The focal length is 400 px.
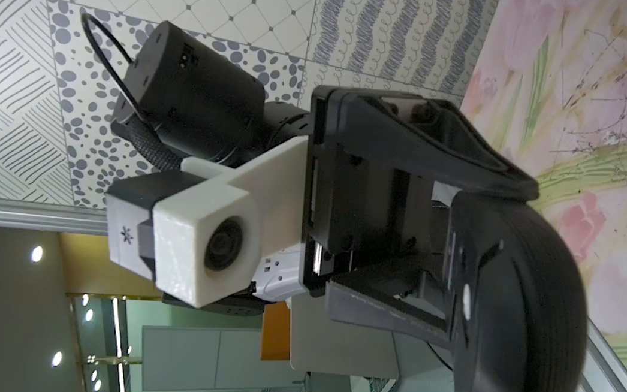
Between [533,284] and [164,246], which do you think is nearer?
[533,284]

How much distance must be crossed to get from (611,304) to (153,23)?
0.645 metres

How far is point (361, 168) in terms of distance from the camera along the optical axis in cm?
19.2

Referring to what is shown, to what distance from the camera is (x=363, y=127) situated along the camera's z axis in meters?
0.164

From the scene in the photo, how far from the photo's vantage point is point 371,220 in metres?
0.205

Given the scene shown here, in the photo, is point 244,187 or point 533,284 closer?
point 533,284

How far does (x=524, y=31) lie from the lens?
490 millimetres

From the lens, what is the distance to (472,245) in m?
0.116

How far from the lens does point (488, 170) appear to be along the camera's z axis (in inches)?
5.42

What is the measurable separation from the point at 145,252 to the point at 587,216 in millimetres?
388

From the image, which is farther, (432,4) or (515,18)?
(432,4)

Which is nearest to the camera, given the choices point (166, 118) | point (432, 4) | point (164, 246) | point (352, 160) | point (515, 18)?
point (164, 246)

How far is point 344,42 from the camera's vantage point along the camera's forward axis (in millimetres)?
631

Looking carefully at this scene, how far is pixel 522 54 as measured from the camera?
0.489 meters

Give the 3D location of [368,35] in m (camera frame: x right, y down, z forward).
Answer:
(0.092, -0.235, 0.628)

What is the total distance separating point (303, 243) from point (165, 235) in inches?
3.30

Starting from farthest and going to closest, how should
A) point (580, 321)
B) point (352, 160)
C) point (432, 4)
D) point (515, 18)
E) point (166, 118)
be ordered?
point (432, 4) → point (515, 18) → point (166, 118) → point (352, 160) → point (580, 321)

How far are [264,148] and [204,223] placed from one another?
0.123 m

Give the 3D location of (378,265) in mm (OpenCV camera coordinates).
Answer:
(36, 34, 209)

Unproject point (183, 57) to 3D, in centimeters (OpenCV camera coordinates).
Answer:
(-6.3, -6.6, 22.0)

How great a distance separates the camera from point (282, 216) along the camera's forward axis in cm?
19.5

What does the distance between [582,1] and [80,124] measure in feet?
2.323

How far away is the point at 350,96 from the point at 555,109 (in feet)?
1.196
